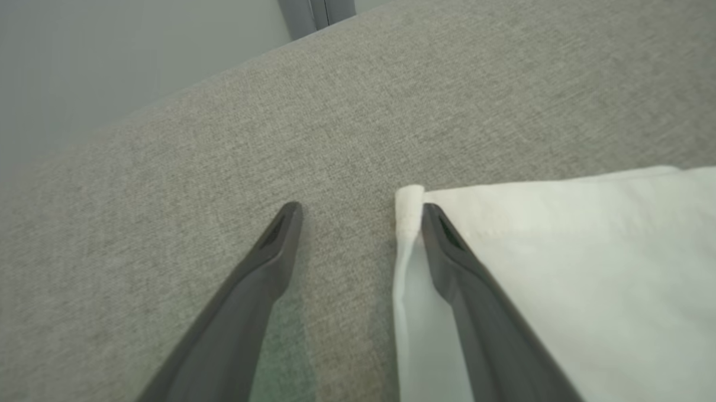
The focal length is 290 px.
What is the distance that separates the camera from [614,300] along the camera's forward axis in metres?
0.087

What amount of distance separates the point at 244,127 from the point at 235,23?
1.118 ft

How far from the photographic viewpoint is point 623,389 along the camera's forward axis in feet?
0.255

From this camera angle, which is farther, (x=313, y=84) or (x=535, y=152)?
(x=313, y=84)

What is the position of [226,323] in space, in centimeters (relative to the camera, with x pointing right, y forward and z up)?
(-2.9, 6.2, -2.7)

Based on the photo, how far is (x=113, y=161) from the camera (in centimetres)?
12.1

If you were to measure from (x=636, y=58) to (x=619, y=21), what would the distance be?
26mm

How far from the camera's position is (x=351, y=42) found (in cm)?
13.6

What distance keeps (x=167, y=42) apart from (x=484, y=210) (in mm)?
433

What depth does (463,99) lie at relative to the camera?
0.116 meters

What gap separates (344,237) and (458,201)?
0.041 meters

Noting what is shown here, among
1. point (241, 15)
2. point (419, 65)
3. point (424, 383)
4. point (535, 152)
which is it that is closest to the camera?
point (424, 383)

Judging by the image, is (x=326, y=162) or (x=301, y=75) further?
(x=301, y=75)

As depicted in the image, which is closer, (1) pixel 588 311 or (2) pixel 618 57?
(1) pixel 588 311

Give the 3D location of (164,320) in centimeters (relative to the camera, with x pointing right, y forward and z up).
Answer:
(-6.3, 9.1, -3.9)

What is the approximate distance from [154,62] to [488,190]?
0.444 metres

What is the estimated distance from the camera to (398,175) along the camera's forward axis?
0.342ft

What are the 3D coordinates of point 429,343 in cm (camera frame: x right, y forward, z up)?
(2.1, 8.5, -4.2)

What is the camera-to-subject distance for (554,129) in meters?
0.107

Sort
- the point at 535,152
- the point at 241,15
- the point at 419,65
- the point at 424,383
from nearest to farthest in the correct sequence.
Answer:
the point at 424,383 → the point at 535,152 → the point at 419,65 → the point at 241,15

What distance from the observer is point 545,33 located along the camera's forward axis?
0.419 feet

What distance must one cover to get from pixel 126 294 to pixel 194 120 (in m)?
0.075

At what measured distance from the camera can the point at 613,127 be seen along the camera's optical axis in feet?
0.345
